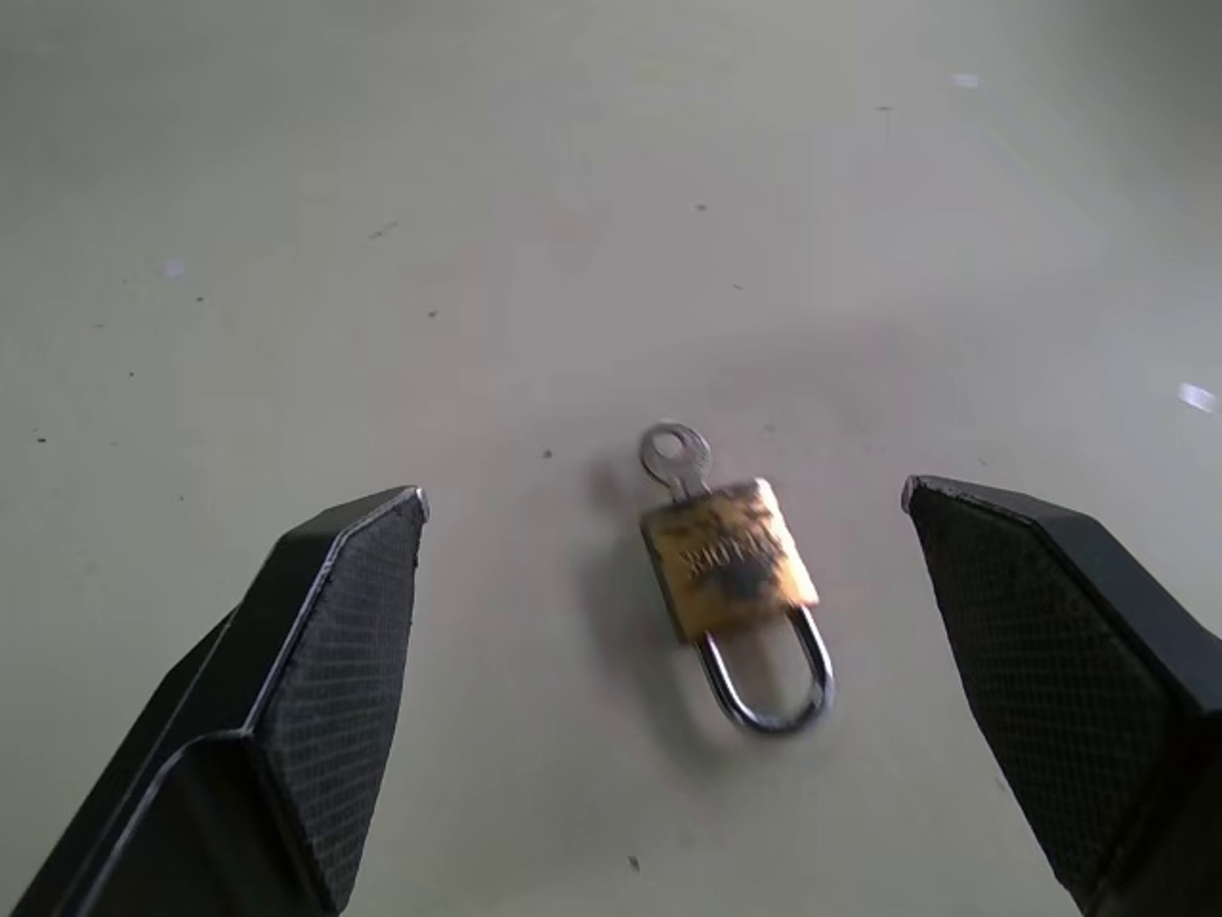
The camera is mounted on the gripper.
depth at the brass padlock: 0.126 m
the brass padlock measured width: 0.023 m
the brass padlock longest visible dimension: 0.057 m
